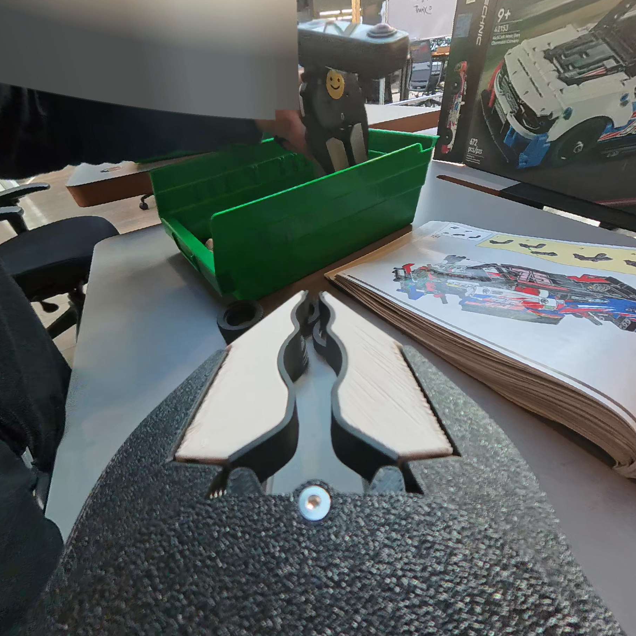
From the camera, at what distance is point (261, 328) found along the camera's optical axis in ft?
0.346

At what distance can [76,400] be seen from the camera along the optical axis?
227 millimetres

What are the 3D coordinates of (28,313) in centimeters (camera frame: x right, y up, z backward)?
(-23.3, 0.3, -22.6)

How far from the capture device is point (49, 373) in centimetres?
22.3

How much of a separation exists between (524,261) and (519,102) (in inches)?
13.31

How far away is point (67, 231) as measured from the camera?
3.511ft

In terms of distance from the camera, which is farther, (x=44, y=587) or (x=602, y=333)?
(x=602, y=333)

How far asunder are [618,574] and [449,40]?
5501 mm

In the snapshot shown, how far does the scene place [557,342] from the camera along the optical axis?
0.178 m

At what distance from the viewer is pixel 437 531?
47 millimetres

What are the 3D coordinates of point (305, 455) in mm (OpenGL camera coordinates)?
(-8, -88, -178)

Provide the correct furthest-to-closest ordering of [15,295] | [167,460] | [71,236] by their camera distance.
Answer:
[71,236] → [15,295] → [167,460]

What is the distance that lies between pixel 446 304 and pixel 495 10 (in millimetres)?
495

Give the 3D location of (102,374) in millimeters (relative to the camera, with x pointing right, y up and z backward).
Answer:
(-189, -50, -245)

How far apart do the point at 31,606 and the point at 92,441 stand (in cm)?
8.4

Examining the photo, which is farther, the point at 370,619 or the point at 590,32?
the point at 590,32

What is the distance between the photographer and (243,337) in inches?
3.97

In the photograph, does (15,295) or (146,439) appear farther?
(15,295)

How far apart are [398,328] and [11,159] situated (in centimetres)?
43.7

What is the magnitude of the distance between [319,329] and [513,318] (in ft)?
0.474

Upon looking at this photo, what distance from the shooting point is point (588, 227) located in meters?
0.342

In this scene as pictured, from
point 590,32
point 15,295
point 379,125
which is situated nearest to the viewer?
point 15,295

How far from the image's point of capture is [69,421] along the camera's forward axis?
0.699 ft
